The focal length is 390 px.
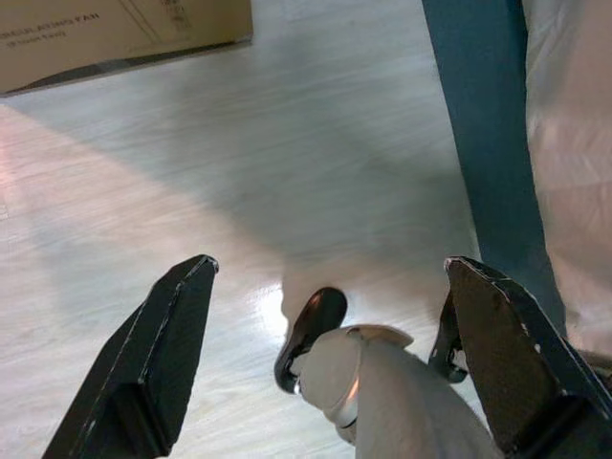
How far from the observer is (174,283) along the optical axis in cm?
8.7

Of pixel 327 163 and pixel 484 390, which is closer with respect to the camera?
pixel 484 390

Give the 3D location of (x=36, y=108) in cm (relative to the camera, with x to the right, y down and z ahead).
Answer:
(-46.1, -20.0, 64.4)

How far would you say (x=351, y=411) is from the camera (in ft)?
1.006

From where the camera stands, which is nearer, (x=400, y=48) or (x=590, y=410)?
(x=590, y=410)

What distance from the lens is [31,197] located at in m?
0.640

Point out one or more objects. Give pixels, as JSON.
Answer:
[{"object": "brown cardboard box", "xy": [105, 33]}]

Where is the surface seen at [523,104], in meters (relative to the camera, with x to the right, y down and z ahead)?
(0.279, -0.161, 0.503)

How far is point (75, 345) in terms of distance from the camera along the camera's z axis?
0.643 meters

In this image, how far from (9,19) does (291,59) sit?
381 mm

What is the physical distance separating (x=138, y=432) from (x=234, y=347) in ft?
2.033

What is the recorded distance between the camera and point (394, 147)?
65.8 cm

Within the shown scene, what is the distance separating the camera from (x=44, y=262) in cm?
63.9

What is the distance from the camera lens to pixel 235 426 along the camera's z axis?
663 mm

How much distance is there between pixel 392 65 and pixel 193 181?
1.286ft

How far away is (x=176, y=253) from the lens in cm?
65.0

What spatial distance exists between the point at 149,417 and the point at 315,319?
1.890ft

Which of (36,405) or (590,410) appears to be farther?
(36,405)
